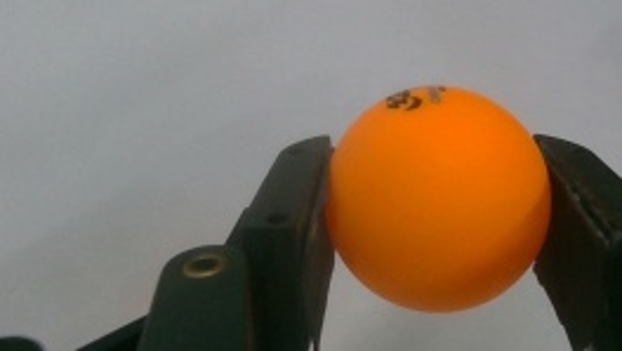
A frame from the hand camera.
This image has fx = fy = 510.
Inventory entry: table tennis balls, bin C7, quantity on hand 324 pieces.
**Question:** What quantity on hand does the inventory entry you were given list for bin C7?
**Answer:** The entry lists 324 pieces on hand for bin C7.

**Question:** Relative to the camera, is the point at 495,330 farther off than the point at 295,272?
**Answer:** yep

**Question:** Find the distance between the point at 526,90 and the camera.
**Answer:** Roughly 26.9 centimeters from the viewpoint.

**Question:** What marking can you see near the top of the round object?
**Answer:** Dark printed characters

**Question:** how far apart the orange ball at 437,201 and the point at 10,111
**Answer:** My estimate is 20.5 centimeters.

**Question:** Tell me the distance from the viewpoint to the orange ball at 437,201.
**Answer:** Approximately 6.5 centimeters.

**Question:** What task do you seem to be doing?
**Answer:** Gripping an orange ball

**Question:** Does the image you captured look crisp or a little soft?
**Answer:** The image looks a little soft, with fine details slightly blurred.

